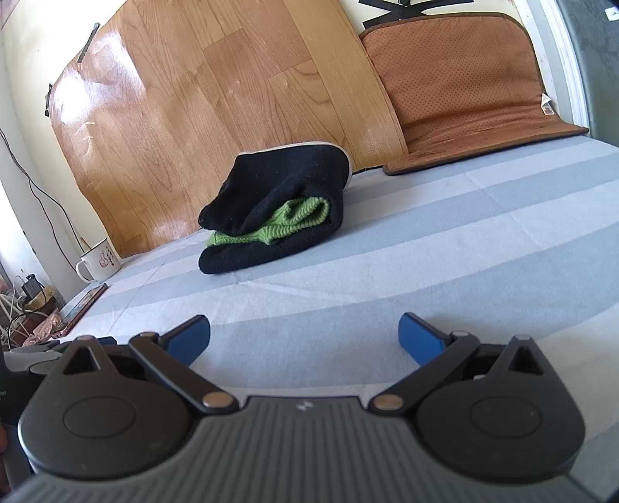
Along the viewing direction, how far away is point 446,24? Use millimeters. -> 336 millimetres
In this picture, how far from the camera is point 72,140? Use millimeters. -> 532 millimetres
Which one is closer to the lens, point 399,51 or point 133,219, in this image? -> Point 399,51
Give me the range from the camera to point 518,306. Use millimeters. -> 121 millimetres
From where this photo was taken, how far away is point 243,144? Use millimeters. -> 518 millimetres
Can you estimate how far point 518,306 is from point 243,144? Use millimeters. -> 516 millimetres
